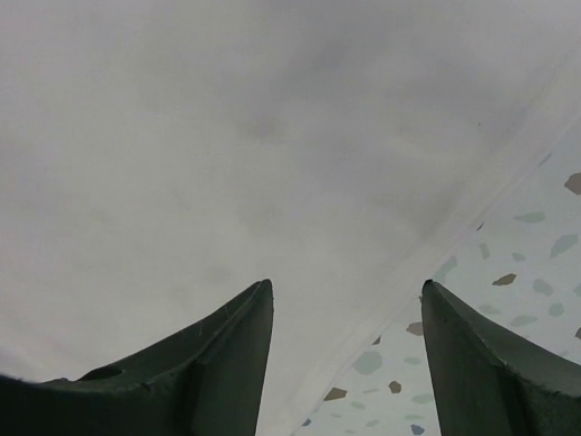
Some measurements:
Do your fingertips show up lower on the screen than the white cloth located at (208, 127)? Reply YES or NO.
YES
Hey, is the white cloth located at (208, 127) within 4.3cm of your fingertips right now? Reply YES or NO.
NO
